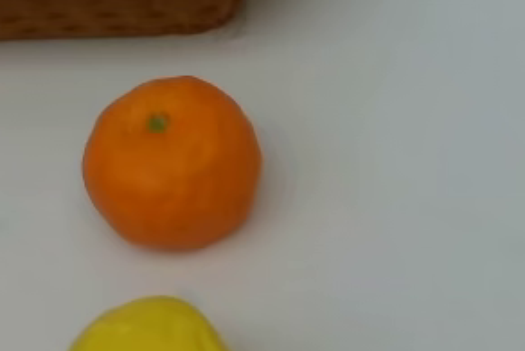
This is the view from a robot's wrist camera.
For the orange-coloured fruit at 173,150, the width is 6.8 cm.
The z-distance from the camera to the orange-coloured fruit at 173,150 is 41.8 cm.
